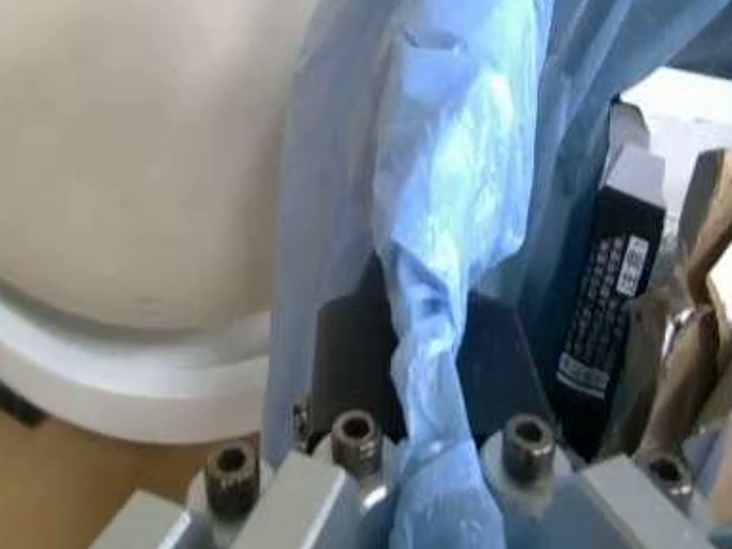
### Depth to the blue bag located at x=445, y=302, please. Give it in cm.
10.7 cm

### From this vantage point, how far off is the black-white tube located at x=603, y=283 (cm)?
19.1 cm

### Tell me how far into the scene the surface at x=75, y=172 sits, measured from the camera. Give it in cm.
23.7 cm

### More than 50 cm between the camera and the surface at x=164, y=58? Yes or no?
No

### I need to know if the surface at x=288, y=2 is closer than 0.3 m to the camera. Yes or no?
Yes

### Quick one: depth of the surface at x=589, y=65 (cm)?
18.8 cm

